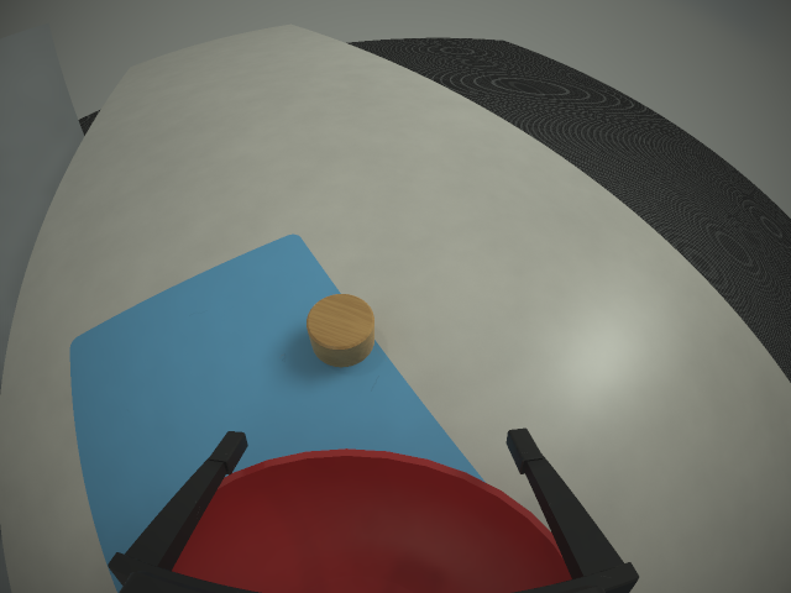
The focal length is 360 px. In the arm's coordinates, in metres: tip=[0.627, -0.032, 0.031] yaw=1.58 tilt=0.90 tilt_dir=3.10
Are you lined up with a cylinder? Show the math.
Cylinder: pixel (341, 330)
Where the gripper would land, going straight down: (374, 453)
Error right in the image: about -0.019 m
Error up in the image: about 0.076 m
Image right, in the arm's axes = (cos(yaw), sin(yaw)) = (cos(1.58), sin(1.58)) = (-0.009, 1.000)
Image up, in the arm's axes = (-sin(yaw), cos(yaw)) = (-1.000, -0.009)
Move = error right * image right + error up * image up = -0.019 * (-0.009, 1.000) + 0.076 * (-1.000, -0.009) = (-0.076, -0.020) m
Goal = tip + move = (0.627, -0.032) + (-0.076, -0.020) = (0.551, -0.052) m
Length of the move = sqrt((-0.076)^2 + (-0.020)^2) = 0.079 m
Lined up (within 0.02 m)? 0.079 >= 0.02, so no
